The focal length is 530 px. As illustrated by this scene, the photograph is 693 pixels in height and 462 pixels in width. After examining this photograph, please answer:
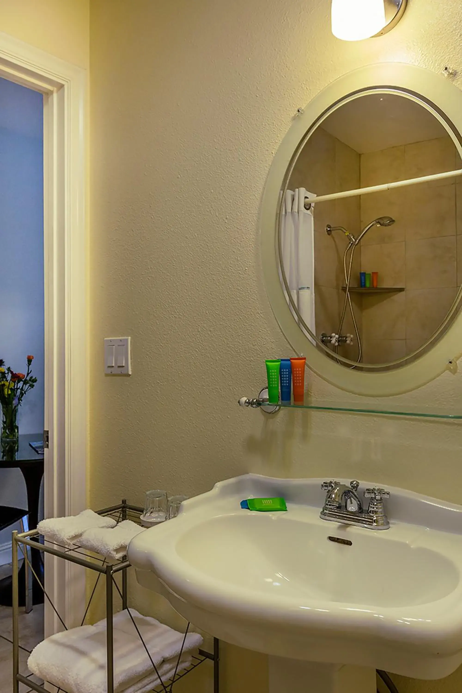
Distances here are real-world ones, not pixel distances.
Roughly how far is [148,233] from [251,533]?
3.00ft

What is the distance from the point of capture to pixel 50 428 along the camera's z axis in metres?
1.74

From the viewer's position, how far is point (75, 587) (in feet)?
5.51

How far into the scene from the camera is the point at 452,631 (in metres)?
0.64

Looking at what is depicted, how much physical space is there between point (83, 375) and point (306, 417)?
838mm

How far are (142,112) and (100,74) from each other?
28 cm

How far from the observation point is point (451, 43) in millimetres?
1013

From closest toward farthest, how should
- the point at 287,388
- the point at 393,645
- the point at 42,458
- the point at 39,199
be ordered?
1. the point at 393,645
2. the point at 287,388
3. the point at 42,458
4. the point at 39,199

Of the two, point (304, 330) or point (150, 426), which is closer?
point (304, 330)

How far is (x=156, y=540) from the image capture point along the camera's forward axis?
0.92 meters

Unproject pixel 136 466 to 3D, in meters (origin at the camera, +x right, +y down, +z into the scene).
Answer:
(-0.28, 0.36, 1.58)

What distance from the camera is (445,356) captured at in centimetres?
101

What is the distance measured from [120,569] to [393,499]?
59 centimetres

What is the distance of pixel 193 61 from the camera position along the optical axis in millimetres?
1470

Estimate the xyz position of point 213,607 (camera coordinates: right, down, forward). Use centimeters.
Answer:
(-2, 36, 72)

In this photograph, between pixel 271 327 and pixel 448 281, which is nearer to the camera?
pixel 448 281

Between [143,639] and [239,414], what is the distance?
594 millimetres

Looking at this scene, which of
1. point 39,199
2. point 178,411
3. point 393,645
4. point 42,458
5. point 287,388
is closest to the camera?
point 393,645

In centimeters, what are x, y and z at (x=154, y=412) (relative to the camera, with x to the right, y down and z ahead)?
(-22, 19, 154)

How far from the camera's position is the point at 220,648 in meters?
1.32

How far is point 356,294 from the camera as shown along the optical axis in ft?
3.73

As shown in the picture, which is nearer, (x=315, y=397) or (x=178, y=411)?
(x=315, y=397)

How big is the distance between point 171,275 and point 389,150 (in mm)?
676
